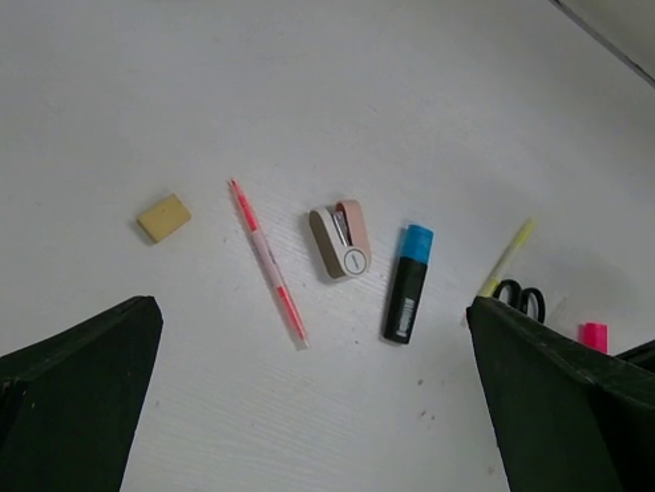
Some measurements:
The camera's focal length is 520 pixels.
**Question:** How far away from the fingertips is the pink pen at <267, 259>? Answer in a sentence.
**Answer:** The distance from the fingertips to the pink pen at <267, 259> is 26.6cm.

**Question:** Given the gripper's current pointing direction, how far ahead of the fingertips is the tan eraser at <169, 213>? Answer in a sentence.
**Answer:** The tan eraser at <169, 213> lies ahead of the gripper tips, along the gripper axis, by 17.9cm.

**Question:** Which is closer to the manipulator's fingertips, the black-handled scissors or the blue-capped marker? Answer in a sentence.
**Answer:** Between the black-handled scissors and the blue-capped marker, the end effector is closest to the blue-capped marker.

**Question:** What direction, left or right, puts the gripper in line with the tan eraser at <169, 213>? Answer in a sentence.
**Answer:** From the hand's current position, the tan eraser at <169, 213> is to the left.

